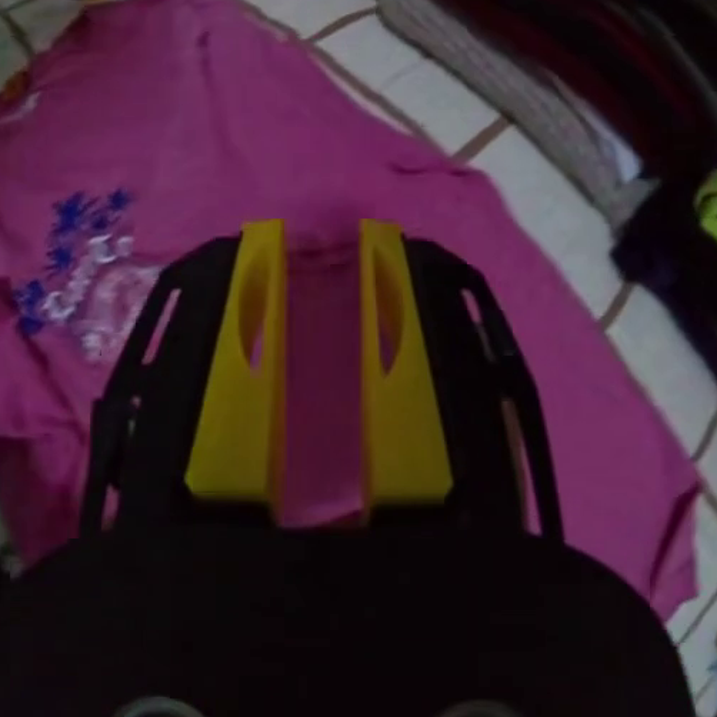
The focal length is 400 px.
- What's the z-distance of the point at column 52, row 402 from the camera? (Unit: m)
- approximately 0.319 m
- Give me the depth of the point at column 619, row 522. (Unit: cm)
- approximately 35.8 cm
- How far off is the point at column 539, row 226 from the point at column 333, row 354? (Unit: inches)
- approximately 9.7 in
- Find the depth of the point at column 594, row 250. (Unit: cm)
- approximately 38.0 cm
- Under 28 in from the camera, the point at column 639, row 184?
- yes
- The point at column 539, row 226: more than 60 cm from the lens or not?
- no
